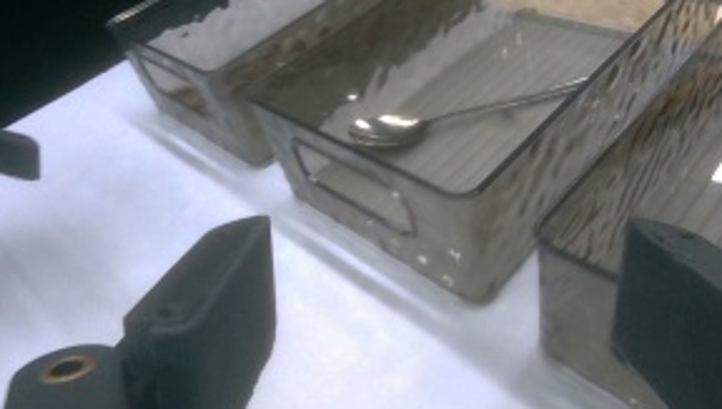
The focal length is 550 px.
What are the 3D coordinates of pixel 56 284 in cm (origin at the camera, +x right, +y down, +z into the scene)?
(-18.4, 4.9, 34.0)

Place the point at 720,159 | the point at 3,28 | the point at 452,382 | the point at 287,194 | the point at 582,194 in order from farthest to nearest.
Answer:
1. the point at 3,28
2. the point at 287,194
3. the point at 720,159
4. the point at 452,382
5. the point at 582,194

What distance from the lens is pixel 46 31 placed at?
51.8cm

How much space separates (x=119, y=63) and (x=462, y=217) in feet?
1.48

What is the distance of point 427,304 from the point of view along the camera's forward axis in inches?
10.54

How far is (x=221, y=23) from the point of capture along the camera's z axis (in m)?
0.48

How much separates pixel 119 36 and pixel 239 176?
5.62 inches

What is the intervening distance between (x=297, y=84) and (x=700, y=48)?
20.6 cm

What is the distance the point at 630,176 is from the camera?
0.763 feet

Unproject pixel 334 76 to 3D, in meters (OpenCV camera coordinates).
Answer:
(-0.015, -0.078, 0.335)

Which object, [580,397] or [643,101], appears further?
[643,101]

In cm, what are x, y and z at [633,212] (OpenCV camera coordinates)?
(13.1, 0.4, 25.4)

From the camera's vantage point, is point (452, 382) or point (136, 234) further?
point (136, 234)

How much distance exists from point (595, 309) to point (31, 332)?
30.1cm

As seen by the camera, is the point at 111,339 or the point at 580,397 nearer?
the point at 580,397

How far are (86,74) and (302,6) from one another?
223 millimetres

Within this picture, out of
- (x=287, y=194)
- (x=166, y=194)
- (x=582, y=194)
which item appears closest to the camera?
(x=582, y=194)

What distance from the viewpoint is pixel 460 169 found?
1.076ft

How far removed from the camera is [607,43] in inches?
15.25

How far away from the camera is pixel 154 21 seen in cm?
43.2

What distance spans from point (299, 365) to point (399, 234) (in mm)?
79

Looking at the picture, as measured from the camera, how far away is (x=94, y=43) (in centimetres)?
54.5

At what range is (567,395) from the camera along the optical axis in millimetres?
220
